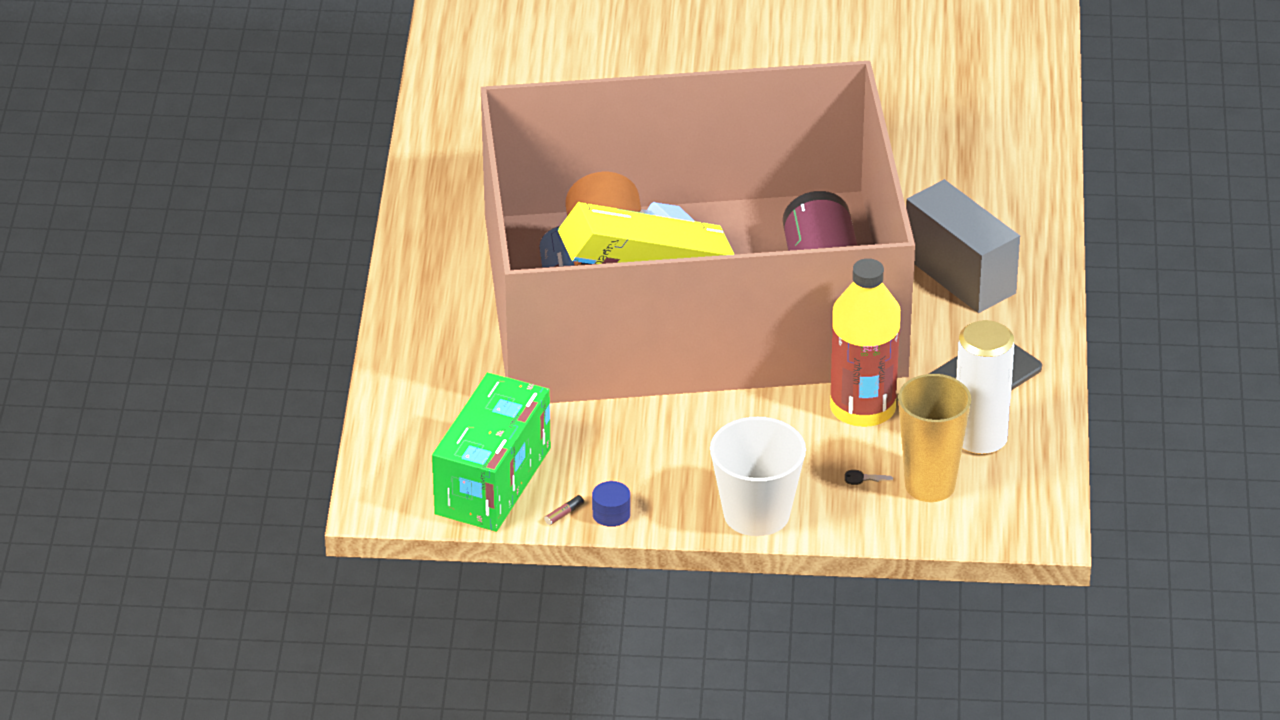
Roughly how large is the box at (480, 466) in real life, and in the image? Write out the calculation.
True span ≈ 15.4 cm
Endpoints: (448, 518), (533, 385)
Apparent span = √((533 − 448)² + (518 − 385)²) = 158 px
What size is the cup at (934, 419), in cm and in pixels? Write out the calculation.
True span ≈ 12.4 cm
Endpoints: (934, 374), (934, 501)
Apparent span = 501 − 374 = 127 px
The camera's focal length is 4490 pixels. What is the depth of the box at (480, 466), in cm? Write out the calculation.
Depth = focal length × true span ÷ apparent span = 4490 × 15.4 ÷ 158 = 437.6 cm
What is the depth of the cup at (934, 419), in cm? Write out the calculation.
Depth = focal length × true span ÷ apparent span = 4490 × 12.4 ÷ 127 = 438.4 cm
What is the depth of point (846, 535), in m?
4.304
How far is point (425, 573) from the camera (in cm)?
557.2
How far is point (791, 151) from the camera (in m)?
4.652
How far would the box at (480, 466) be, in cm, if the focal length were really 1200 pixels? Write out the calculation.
Depth = focal length × true span ÷ apparent span = 1200 × 15.4 ÷ 158 = 117.0 cm
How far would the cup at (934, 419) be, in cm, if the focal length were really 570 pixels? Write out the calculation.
Depth = focal length × true span ÷ apparent span = 570 × 12.4 ÷ 127 = 55.7 cm
